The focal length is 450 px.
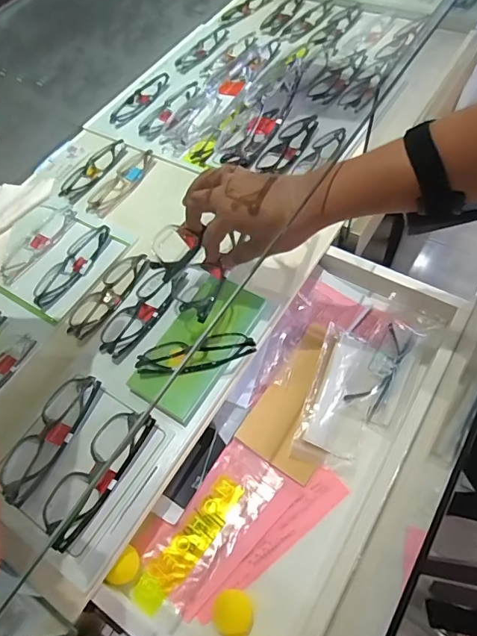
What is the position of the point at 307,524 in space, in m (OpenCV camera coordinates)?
(0.076, 0.231, 0.500)

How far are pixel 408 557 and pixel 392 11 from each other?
1.001m

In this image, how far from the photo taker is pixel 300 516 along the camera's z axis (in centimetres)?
50.4

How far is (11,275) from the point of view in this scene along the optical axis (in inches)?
24.26

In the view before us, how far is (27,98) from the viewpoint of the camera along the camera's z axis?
0.832 meters

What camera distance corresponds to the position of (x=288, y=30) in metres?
0.904

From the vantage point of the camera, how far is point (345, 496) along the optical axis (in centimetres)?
51.2

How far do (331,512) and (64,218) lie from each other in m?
0.547

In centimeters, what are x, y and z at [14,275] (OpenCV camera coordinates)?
(-31.7, -6.0, 61.8)

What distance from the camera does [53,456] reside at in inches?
18.84

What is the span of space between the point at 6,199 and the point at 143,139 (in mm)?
411

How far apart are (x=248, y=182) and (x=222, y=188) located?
2.8 cm

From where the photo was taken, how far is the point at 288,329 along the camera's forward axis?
60.9 cm

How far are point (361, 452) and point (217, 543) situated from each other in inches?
7.72

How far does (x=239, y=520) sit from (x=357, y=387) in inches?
8.37

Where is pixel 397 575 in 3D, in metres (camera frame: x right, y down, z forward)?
(0.167, 0.272, 0.474)

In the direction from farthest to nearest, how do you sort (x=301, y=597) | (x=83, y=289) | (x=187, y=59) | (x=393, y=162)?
(x=187, y=59) > (x=83, y=289) > (x=301, y=597) > (x=393, y=162)

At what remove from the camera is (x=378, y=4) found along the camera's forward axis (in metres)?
0.946

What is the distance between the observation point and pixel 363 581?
475 mm

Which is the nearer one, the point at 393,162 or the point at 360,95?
the point at 393,162

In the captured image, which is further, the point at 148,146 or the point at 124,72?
the point at 124,72

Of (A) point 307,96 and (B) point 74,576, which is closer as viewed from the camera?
(B) point 74,576

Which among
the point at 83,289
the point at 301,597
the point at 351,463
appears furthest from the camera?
the point at 83,289
